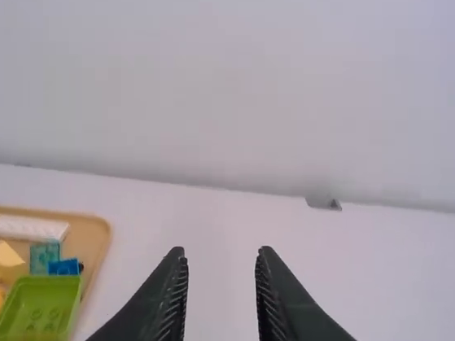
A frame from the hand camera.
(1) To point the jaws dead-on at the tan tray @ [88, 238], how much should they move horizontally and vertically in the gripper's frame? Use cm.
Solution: Left 18.3 cm and down 23.3 cm.
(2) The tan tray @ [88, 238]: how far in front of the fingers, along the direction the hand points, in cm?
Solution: 27.0 cm.
